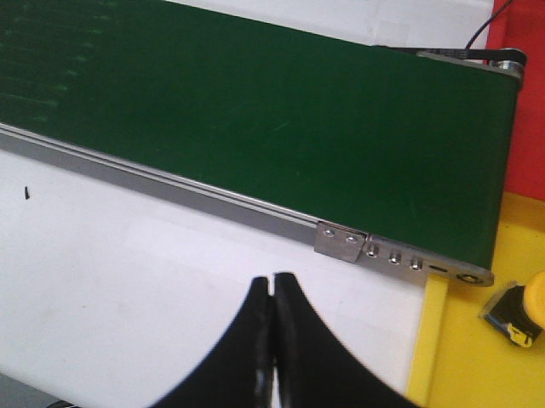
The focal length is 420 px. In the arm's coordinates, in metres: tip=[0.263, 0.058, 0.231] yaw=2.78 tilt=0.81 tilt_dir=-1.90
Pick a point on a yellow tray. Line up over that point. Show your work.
Yellow tray: pixel (466, 365)
Where the gripper would land: (290, 357)
Gap right in the image ≈ 0.125 m
Gap up in the image ≈ -0.002 m
Image right, in the arm's axes = (cos(yaw), sin(yaw)) = (cos(2.78), sin(2.78)) = (-0.935, 0.354)
Image up, in the arm's axes = (-sin(yaw), cos(yaw)) = (-0.354, -0.935)
Move = gap right × image right + gap up × image up = 0.125 × (-0.935, 0.354) + (-0.002) × (-0.354, -0.935) = (-0.116, 0.046) m
New position = tip + move = (0.263, 0.058) + (-0.116, 0.046) = (0.147, 0.104) m
Length of the move = √((-0.116)² + 0.046²) = 0.125 m
Already lined up (within 0.02 m)? 0.125 ≥ 0.02, so no
